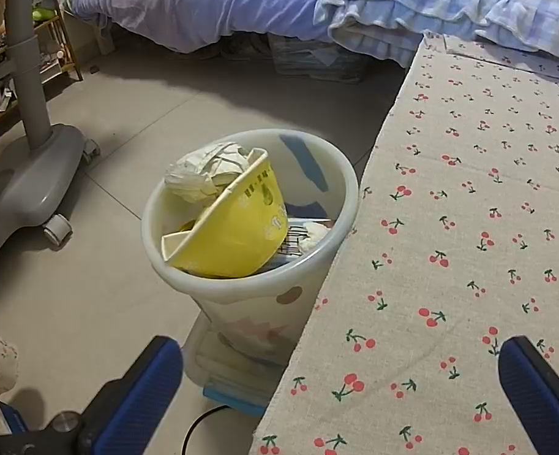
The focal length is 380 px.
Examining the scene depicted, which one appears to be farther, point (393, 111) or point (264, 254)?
point (393, 111)

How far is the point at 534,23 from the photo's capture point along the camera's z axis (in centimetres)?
37.3

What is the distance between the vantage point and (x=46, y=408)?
50.5cm

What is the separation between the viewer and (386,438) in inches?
6.57

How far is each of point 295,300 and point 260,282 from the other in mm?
42

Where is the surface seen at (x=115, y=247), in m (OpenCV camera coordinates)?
(-0.337, 0.038, 0.719)

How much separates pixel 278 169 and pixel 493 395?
0.295 m

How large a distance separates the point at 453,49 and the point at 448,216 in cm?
32.3

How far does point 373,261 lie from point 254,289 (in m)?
0.081

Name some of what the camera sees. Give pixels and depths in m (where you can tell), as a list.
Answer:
- crumpled whitish paper wad [206,168]: 0.332 m
- grey stand [28,33]
- grey tiled floor [111,278]: 0.667 m
- yellow crushed carton [239,229]: 0.293 m
- white plastic waste bin [349,192]: 0.290 m

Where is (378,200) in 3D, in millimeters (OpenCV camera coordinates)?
(75, -21, 280)

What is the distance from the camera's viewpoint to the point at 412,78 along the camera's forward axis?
15.88 inches

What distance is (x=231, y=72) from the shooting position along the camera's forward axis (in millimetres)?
1155

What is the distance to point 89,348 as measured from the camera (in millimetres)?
575

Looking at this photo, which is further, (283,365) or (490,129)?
(283,365)

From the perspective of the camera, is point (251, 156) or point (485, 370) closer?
point (485, 370)

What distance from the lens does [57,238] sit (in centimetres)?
72.3

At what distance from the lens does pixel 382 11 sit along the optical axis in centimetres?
52.4
